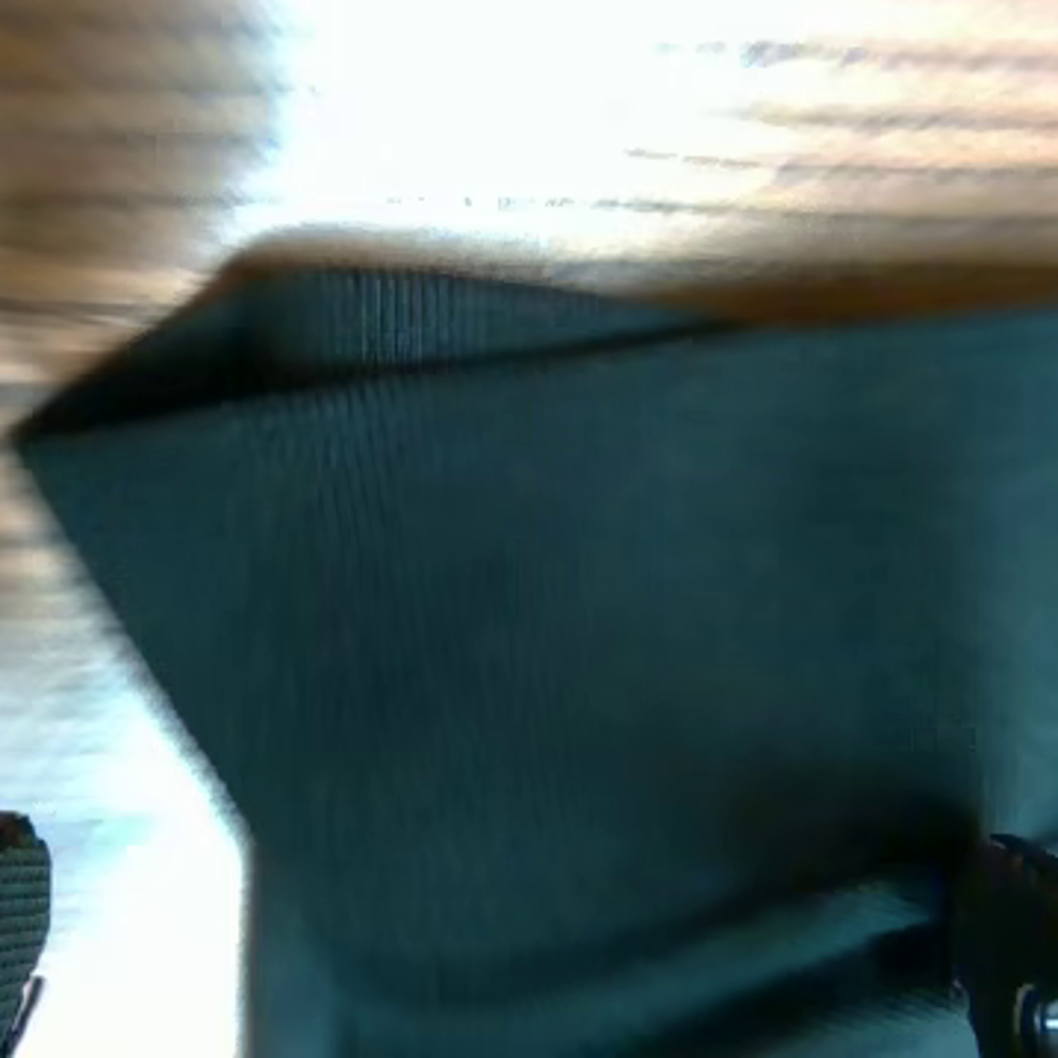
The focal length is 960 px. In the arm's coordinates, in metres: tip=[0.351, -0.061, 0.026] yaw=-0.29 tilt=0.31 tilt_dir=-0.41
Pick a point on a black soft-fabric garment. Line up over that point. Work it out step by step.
Black soft-fabric garment: pixel (652, 611)
Going straight down, the gripper lands at: (420, 673)
Error right in the picture ≈ 0.030 m
Error up in the picture ≈ 0.007 m
Picture right, in the arm's axes = (cos(yaw), sin(yaw)) = (cos(-0.29), sin(-0.29)) = (0.958, -0.286)
Picture up, in the arm's axes = (-sin(yaw), cos(yaw)) = (0.286, 0.958)
Move = error right × picture right + error up × picture up = 0.030 × (0.958, -0.286) + 0.007 × (0.286, 0.958) = (0.031, -0.002) m
Goal = tip + move = (0.351, -0.061) + (0.031, -0.002) = (0.382, -0.063) m
Distance to move = √(0.031² + (-0.002)²) = 0.031 m
Lined up to begin with (within 0.02 m)? 0.031 ≥ 0.02, so no
